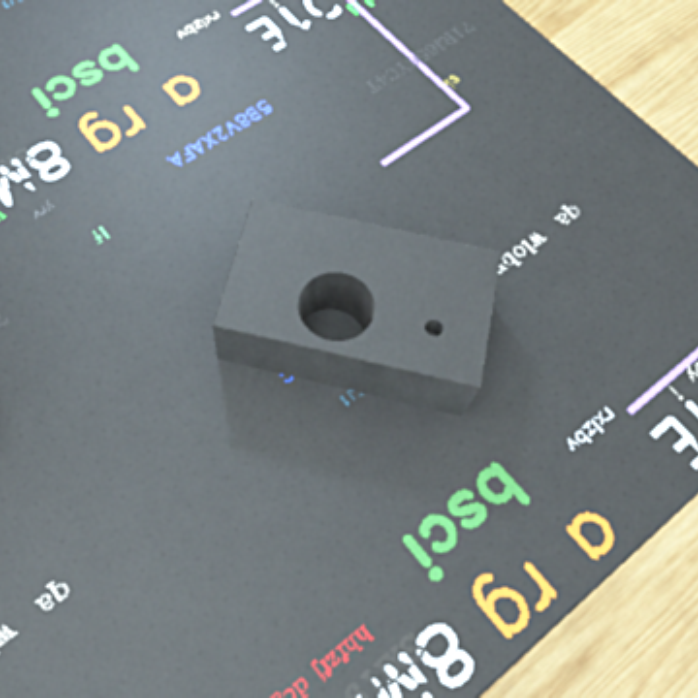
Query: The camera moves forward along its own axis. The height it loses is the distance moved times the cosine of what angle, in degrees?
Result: 24
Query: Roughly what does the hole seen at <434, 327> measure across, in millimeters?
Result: 9
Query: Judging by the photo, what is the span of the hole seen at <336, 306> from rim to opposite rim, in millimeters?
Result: 37
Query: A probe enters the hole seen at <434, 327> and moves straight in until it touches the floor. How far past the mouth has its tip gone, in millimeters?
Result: 13
